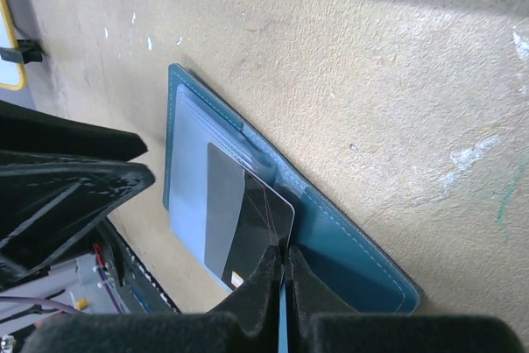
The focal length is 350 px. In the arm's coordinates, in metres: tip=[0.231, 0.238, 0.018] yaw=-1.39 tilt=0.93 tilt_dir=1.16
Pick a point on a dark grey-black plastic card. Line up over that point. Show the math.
Dark grey-black plastic card: at (236, 219)
Where the gripper would land: (298, 244)
Error right in the image ≈ -0.028 m
Error up in the image ≈ 0.006 m
Image right, in the arm's axes = (cos(yaw), sin(yaw)) = (cos(-1.39), sin(-1.39)) = (0.180, -0.984)
Image up, in the arm's axes = (-sin(yaw), cos(yaw)) = (0.984, 0.180)
Move = error right × image right + error up × image up = -0.028 × (0.180, -0.984) + 0.006 × (0.984, 0.180) = (0.001, 0.029) m
Goal = tip + move = (0.231, 0.238) + (0.001, 0.029) = (0.232, 0.267) m
Distance to move = √(0.001² + 0.029²) = 0.029 m
Already lined up (within 0.02 m)? 0.029 ≥ 0.02, so no
